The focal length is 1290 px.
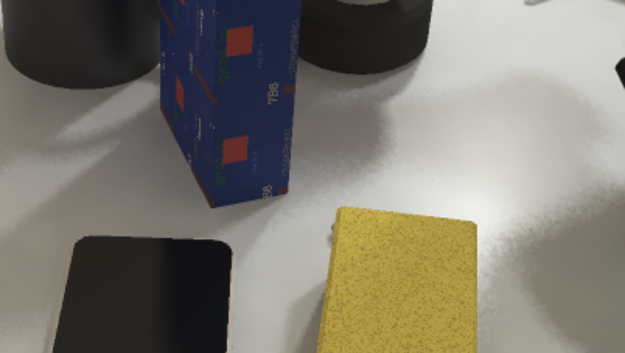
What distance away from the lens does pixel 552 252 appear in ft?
1.919

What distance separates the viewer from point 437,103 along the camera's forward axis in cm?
67.3

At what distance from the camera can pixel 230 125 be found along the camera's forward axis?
0.567 meters

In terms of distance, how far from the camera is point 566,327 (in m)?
0.547

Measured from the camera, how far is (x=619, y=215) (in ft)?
1.999

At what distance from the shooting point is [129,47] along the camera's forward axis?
2.155ft

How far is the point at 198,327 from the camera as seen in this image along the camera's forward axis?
52.3 cm

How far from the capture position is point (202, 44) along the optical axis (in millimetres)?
556

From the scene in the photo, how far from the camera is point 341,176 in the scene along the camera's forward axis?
0.619m

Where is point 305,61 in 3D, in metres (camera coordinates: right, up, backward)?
(-0.004, 0.062, -0.696)
